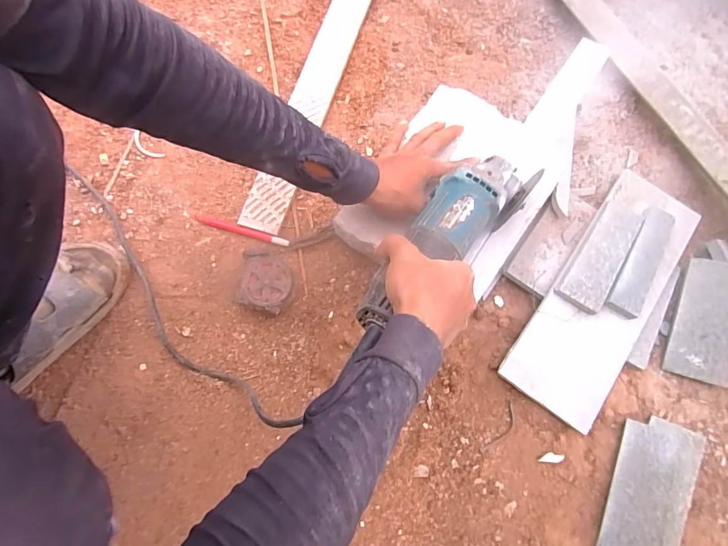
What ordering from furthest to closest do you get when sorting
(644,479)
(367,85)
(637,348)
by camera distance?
(367,85)
(637,348)
(644,479)

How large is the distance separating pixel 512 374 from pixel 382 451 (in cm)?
29.3

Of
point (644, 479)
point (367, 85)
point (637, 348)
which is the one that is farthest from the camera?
point (367, 85)

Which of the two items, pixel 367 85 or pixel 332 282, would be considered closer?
pixel 332 282

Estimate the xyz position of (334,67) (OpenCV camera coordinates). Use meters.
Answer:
(-0.047, -0.325, 0.667)

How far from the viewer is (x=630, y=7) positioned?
715mm

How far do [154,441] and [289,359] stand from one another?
17.7cm

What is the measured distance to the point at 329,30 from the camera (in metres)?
0.686

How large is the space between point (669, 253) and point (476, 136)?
0.294 m

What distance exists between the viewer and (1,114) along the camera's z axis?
0.680ft

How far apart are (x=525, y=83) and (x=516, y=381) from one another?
1.501 feet

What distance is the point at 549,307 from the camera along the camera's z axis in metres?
0.521

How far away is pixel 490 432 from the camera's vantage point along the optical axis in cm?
50.5

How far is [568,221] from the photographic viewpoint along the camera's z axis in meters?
0.561

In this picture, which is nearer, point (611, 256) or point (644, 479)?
point (644, 479)

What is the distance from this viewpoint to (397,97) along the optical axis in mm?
652

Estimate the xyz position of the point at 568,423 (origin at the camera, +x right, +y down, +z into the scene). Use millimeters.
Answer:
(236, 173, 486)

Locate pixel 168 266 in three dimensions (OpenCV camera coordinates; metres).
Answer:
(-0.260, -0.008, 0.562)

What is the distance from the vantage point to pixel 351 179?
41.1 centimetres

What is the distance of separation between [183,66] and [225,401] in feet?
1.186

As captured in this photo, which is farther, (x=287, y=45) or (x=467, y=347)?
(x=287, y=45)

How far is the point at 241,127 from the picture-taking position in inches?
13.20

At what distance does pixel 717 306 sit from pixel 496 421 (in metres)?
0.315
